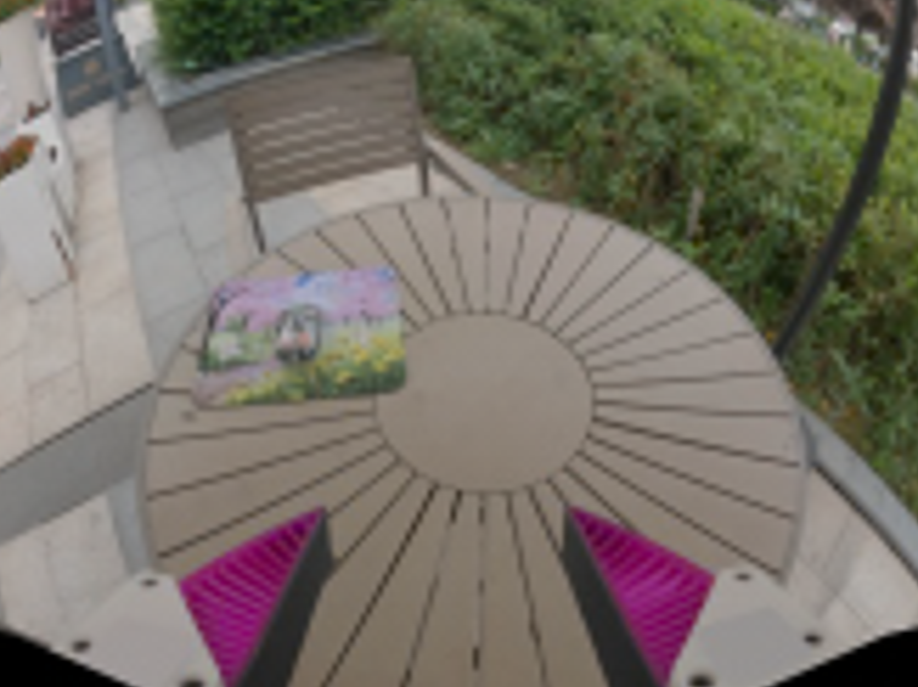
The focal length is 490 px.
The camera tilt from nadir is 41°.
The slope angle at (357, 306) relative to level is 3°.
